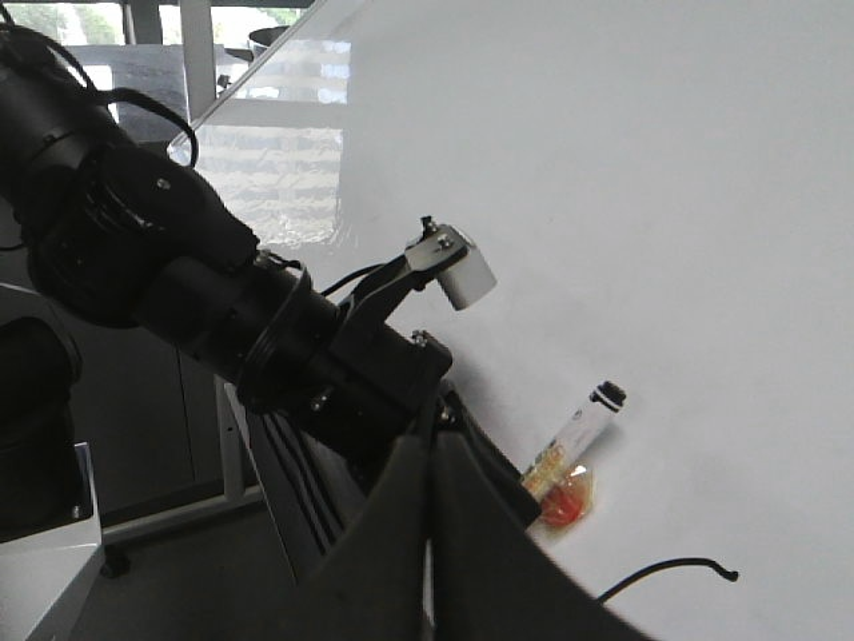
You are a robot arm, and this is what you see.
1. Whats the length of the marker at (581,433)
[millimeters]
around 71 mm
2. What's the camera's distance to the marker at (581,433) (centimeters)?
around 33.7 cm
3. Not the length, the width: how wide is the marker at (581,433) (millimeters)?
around 16 mm
